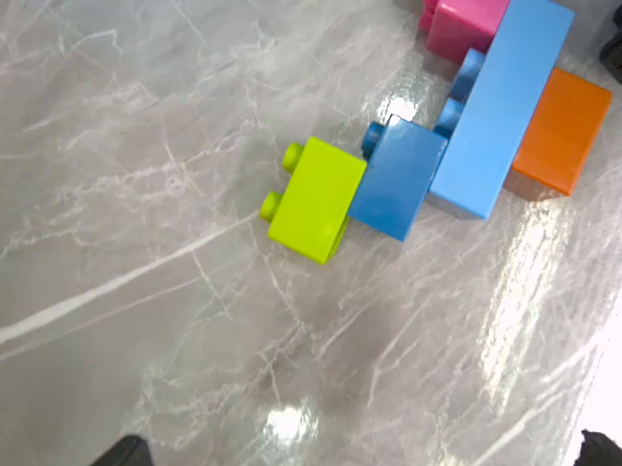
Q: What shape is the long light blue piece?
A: It is a long rectangular block.
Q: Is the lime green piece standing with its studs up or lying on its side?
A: It is lying on its side.
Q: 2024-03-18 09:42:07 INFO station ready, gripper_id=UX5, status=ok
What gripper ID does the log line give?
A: The gripper ID is UX5.
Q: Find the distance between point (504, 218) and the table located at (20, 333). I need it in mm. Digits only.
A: 184
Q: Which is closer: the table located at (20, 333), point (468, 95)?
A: point (468, 95)
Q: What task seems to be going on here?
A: The gripper seems to be handling or arranging toy building blocks.
